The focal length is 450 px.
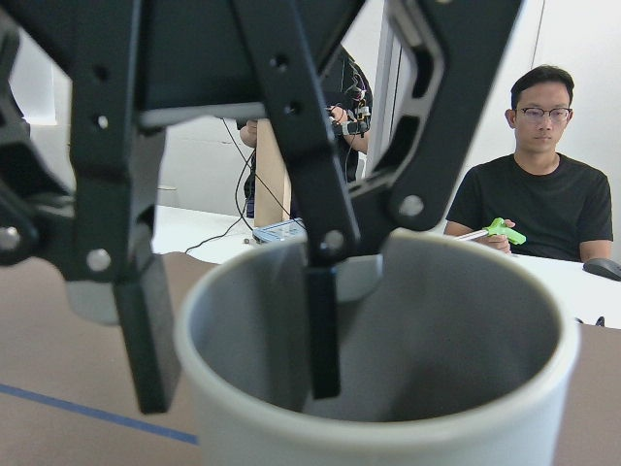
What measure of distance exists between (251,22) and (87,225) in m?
0.055

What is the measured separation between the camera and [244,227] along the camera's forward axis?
1403mm

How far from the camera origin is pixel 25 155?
10.4 cm

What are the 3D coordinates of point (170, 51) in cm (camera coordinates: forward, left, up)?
(9.0, 2.8, 3.6)

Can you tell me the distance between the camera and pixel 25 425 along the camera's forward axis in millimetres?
390

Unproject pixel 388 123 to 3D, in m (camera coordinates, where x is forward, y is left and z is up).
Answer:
(0.641, -0.110, 0.154)

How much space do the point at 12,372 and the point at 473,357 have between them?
0.496 meters

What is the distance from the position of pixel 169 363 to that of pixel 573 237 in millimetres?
1558

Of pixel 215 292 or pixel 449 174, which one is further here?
pixel 215 292

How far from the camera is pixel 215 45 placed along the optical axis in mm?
90

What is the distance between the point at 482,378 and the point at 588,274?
1.268 meters

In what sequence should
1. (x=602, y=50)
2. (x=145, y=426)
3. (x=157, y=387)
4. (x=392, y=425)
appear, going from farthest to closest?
(x=602, y=50)
(x=145, y=426)
(x=157, y=387)
(x=392, y=425)

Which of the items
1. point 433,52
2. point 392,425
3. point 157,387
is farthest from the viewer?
point 157,387

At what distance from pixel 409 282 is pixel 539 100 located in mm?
1460

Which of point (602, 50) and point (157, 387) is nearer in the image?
point (157, 387)

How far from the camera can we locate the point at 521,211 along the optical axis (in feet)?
4.792

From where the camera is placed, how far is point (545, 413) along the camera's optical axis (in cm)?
8.4

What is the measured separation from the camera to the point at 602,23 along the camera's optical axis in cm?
214.0

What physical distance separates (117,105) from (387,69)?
586 millimetres

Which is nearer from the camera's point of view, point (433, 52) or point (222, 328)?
point (433, 52)

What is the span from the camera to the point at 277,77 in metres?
0.088

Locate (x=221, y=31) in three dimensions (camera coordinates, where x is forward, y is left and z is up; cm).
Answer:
(8.9, 1.8, 4.0)

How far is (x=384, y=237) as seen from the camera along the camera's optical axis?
107mm
